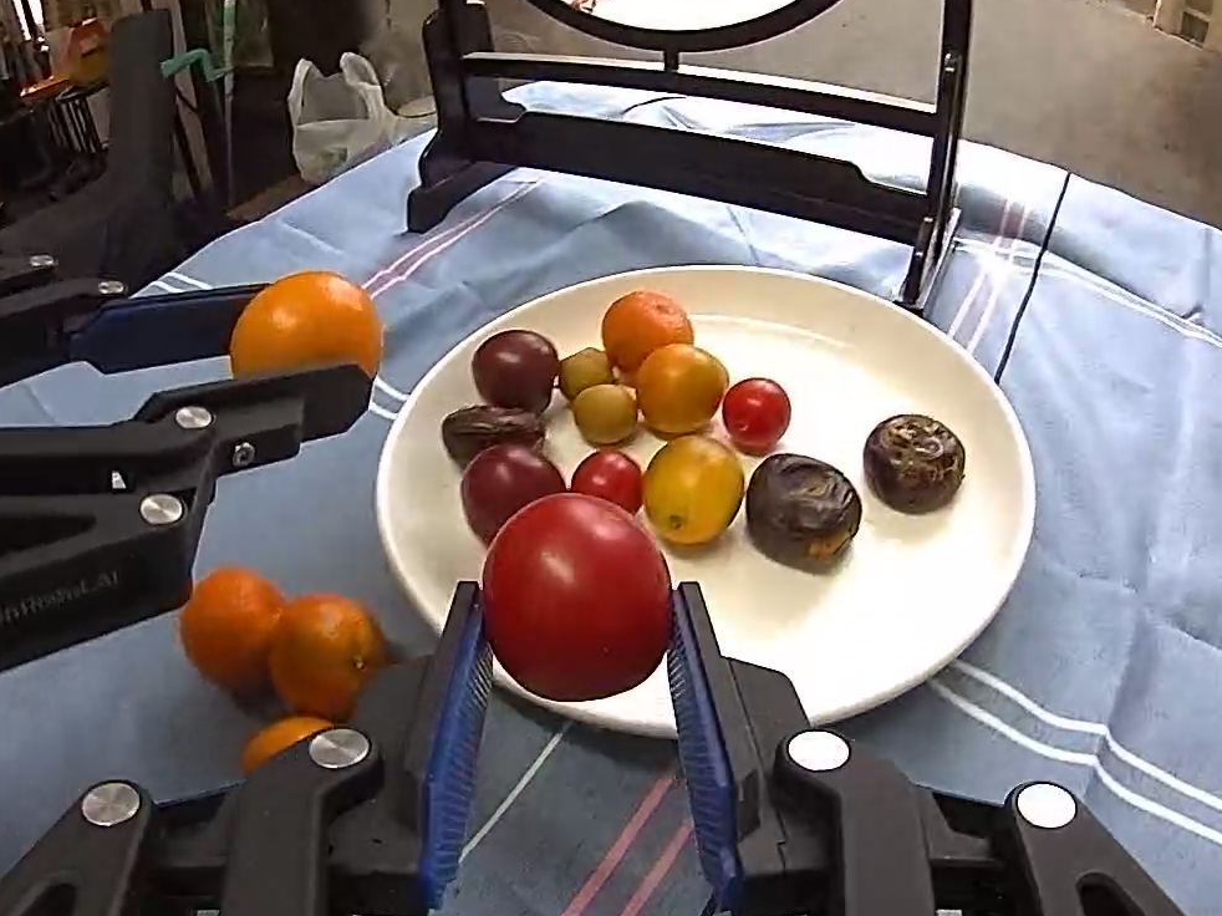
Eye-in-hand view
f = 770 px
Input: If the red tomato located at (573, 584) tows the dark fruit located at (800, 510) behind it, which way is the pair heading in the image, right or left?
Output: left
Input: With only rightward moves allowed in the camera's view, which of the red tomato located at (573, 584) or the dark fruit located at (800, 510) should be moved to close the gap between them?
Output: the red tomato
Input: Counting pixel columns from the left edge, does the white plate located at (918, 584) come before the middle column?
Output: no
